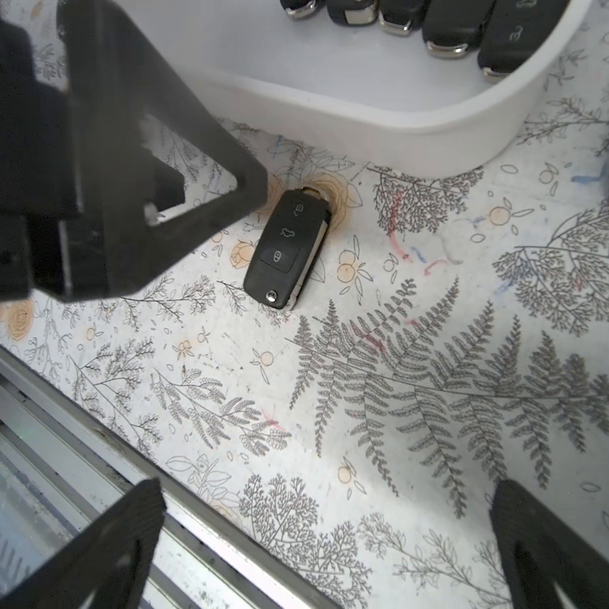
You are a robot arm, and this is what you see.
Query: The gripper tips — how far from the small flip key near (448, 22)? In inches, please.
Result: approx. 8.2 inches
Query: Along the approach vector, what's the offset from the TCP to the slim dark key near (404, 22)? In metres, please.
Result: approx. 0.169 metres
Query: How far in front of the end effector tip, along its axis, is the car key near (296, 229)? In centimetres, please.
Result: approx. 12.5 centimetres
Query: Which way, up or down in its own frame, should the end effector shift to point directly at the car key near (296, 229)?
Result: up
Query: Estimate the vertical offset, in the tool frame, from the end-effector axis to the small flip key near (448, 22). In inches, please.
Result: 5.1 inches up
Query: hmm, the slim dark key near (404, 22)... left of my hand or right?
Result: right
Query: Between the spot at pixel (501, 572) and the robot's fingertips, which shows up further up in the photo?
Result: the robot's fingertips
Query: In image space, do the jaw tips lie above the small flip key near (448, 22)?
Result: no
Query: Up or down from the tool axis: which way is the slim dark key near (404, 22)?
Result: up
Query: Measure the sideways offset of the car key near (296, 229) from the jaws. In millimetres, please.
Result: 18 millimetres left
